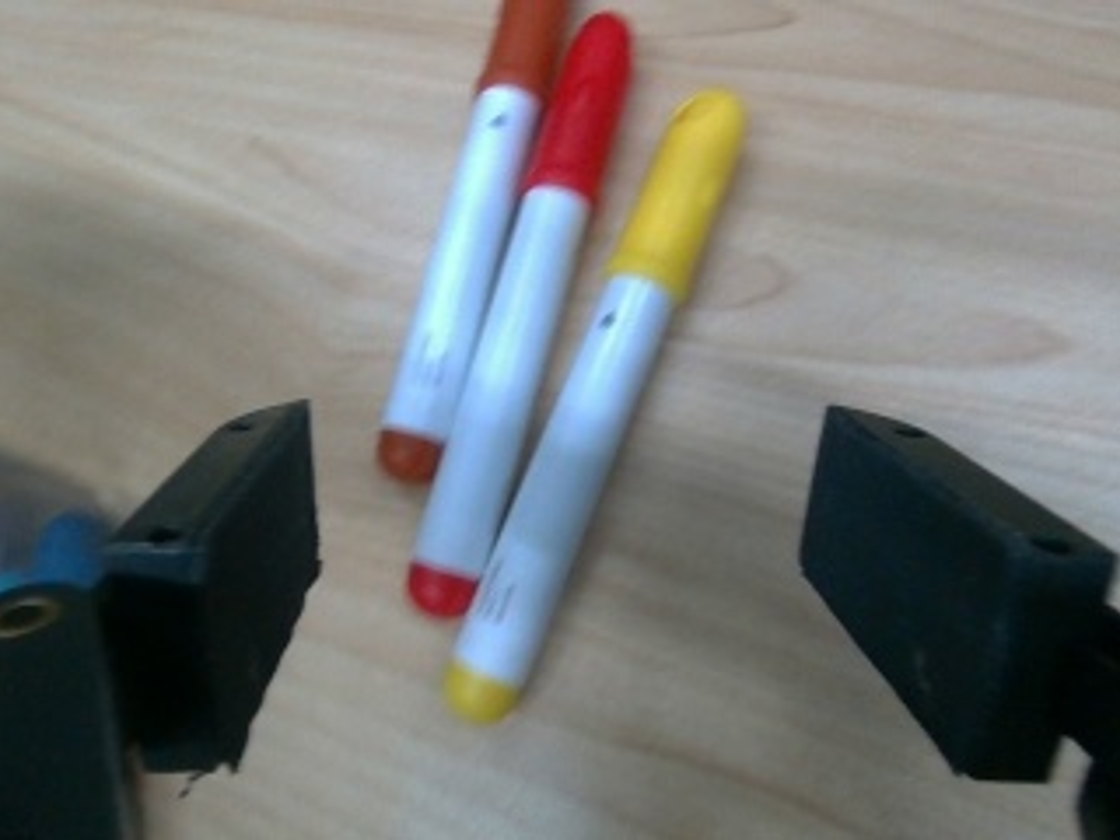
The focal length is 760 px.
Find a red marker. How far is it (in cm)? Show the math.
Location: (488, 432)
Endpoints: (492, 305), (555, 324)
Apparent size = √((555 - 492)² + (324 - 305)²) = 66 px
Real size ≈ 1.4 cm
Distance from the camera = focal length · real size / apparent size = 760 · 1.4 / 66 = 16.1 cm
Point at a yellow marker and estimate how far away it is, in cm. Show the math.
Location: (663, 236)
Endpoints: (467, 719), (726, 91)
Apparent size = √((726 - 467)² + (719 - 91)²) = 679 px
Real size ≈ 13.5 cm
Distance from the camera = focal length · real size / apparent size = 760 · 13.5 / 679 = 15.1 cm
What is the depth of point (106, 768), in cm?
5.0
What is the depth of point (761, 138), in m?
0.167
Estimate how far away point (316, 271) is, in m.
0.188
